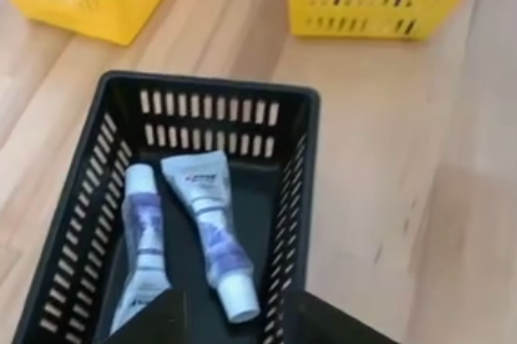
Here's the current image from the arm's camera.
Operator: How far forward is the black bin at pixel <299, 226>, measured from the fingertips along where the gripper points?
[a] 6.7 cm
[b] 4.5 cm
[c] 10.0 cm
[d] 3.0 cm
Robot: c
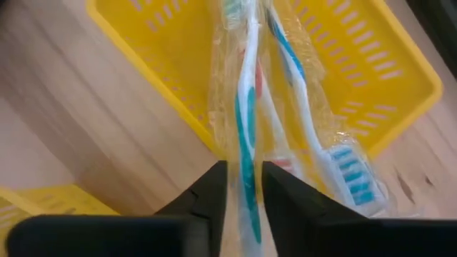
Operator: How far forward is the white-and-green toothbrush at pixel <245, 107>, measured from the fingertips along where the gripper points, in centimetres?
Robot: 0.8 cm
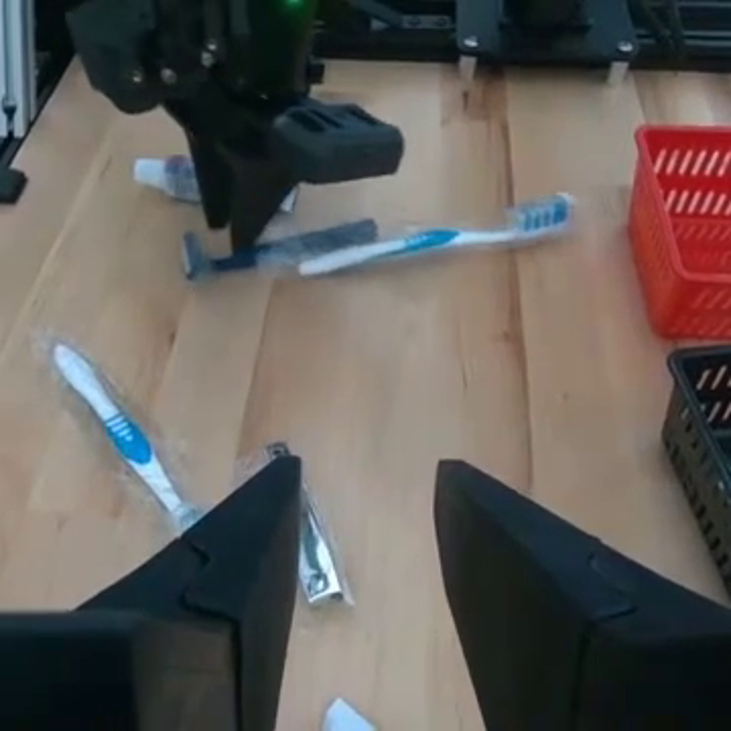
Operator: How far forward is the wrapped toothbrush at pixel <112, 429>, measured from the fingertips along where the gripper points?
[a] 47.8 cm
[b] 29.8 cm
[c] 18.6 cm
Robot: c
